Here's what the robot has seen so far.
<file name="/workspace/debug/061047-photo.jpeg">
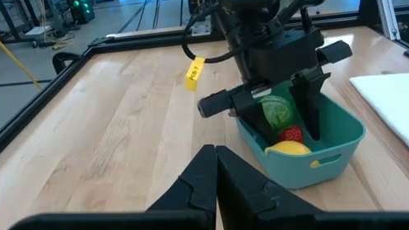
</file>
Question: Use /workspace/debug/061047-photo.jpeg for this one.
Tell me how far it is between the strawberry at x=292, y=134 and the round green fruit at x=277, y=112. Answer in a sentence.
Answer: The strawberry at x=292, y=134 and the round green fruit at x=277, y=112 are 0.031m apart.

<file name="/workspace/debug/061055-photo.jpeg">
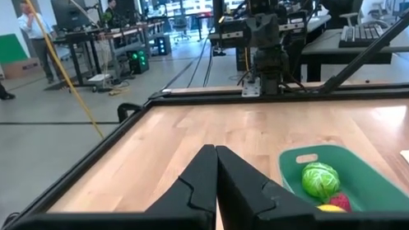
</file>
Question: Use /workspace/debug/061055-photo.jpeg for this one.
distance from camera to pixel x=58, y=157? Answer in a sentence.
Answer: Relative to the camera, pixel x=58, y=157 sits at a depth of 2.374m.

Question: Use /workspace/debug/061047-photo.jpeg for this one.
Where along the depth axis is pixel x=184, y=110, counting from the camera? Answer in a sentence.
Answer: Pixel x=184, y=110 has a depth from the camera of 0.448m.

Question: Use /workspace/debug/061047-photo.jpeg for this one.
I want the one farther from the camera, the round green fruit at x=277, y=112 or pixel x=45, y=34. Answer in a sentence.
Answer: Depth comparison of the round green fruit at x=277, y=112 and pixel x=45, y=34: the farther is pixel x=45, y=34.

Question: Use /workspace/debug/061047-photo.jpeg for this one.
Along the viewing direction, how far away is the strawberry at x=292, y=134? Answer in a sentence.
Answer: Measured from the camera, the strawberry at x=292, y=134 is 0.320m away.

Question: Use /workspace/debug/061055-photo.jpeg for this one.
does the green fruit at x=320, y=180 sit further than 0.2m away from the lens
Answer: yep

